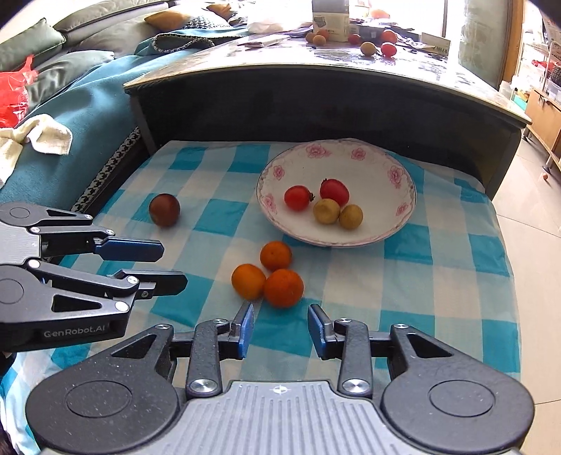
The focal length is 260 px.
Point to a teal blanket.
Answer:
(70, 98)

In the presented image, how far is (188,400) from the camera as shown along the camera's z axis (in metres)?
0.052

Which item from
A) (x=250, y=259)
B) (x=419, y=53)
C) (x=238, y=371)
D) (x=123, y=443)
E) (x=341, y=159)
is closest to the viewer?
(x=123, y=443)

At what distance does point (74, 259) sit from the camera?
28.0cm

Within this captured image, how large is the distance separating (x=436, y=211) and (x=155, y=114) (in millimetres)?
465

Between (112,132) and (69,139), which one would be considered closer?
(69,139)

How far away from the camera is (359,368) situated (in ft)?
0.211

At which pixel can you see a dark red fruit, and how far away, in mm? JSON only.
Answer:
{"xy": [164, 210], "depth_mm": 282}

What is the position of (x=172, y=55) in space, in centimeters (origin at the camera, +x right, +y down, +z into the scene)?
(-27.1, -47.9, 47.5)

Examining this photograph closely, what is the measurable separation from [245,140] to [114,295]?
0.332 metres

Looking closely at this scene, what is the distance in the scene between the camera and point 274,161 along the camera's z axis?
12.13 inches

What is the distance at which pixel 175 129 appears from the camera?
15.66 inches

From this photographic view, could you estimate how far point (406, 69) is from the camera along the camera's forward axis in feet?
0.817

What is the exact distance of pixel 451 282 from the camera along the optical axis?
218 millimetres

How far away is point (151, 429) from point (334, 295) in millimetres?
206

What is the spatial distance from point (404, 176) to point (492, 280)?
157 millimetres

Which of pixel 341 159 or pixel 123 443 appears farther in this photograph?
pixel 341 159

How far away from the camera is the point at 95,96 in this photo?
12.11 inches

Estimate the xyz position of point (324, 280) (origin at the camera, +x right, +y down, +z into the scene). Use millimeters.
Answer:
(41, 31, 241)
